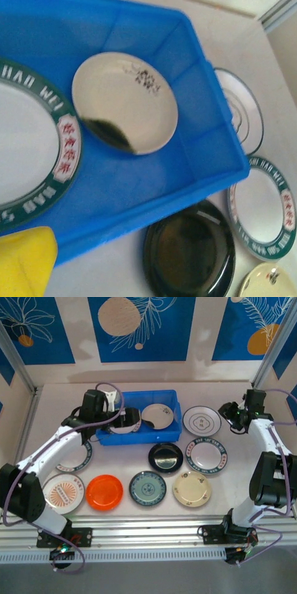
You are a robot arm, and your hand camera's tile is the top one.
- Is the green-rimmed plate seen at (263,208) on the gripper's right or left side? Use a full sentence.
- To grasp the green-rimmed plate seen at (263,208), the jaws have to slide right.
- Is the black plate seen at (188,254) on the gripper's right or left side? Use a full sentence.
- To grasp the black plate seen at (188,254), the jaws have to slide right.
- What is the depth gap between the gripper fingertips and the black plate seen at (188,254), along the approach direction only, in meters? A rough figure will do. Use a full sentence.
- Moving straight along its axis, the tool tip reaches the level of the black plate seen at (188,254) after 0.16 meters.
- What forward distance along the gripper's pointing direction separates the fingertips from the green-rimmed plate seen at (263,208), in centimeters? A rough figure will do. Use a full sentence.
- The axial distance from the jaws to the green-rimmed plate seen at (263,208) is 28 centimeters.
